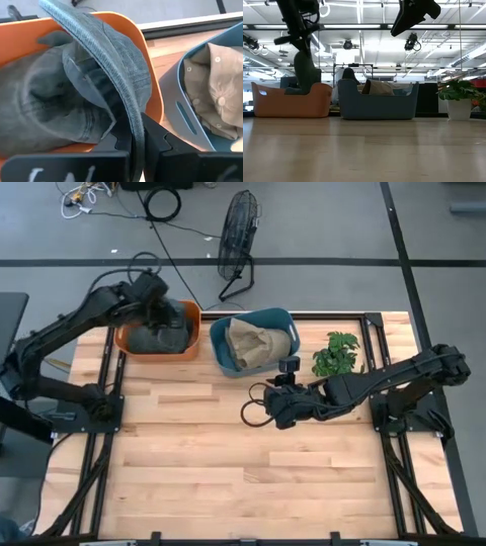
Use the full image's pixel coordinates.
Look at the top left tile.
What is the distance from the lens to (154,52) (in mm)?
371

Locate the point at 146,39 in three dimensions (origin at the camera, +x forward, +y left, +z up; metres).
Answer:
(0.371, -0.056, 0.117)

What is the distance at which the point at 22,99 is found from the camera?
0.718 feet

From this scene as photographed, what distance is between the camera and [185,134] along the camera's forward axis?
305 mm

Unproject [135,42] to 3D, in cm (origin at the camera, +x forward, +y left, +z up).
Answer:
(24.4, -2.1, 7.2)

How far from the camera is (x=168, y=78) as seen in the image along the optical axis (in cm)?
28.0

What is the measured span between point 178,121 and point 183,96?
8.5cm

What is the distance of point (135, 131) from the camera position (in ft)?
0.253

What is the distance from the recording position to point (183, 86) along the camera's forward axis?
1.075ft

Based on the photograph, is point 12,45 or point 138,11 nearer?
point 12,45

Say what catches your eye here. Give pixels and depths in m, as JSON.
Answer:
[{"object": "grey-blue denim hat", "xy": [103, 60], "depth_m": 0.073}]

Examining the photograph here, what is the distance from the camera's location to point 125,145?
0.209 feet

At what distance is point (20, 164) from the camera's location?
0.034 meters

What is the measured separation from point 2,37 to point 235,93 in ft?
1.228

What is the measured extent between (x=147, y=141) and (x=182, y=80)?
0.267m

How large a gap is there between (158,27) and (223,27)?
0.196m

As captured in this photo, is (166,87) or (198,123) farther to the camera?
(166,87)

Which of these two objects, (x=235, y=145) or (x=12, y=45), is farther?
(x=235, y=145)
